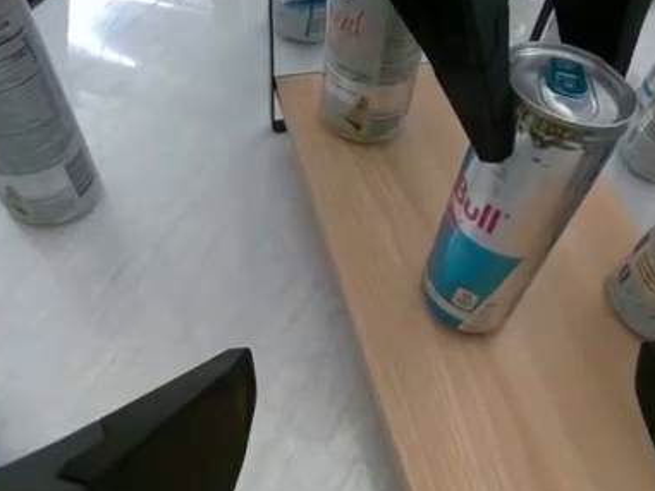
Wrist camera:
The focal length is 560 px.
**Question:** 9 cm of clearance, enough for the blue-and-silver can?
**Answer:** yep

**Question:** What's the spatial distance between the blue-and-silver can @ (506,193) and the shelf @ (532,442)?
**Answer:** 13.2 cm

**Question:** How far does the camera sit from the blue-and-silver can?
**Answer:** 20.6 cm

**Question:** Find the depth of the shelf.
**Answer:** 27.2 cm

